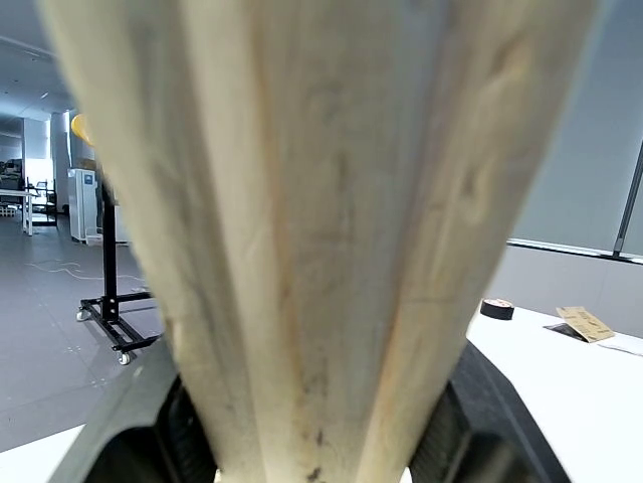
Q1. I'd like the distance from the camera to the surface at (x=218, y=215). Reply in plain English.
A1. It's 0.051 metres away.

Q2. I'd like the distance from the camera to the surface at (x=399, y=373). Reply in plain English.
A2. It's 0.066 metres away.

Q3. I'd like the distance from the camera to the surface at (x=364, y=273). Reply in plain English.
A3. It's 0.055 metres away.

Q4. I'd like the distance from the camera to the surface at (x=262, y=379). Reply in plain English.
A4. It's 0.065 metres away.

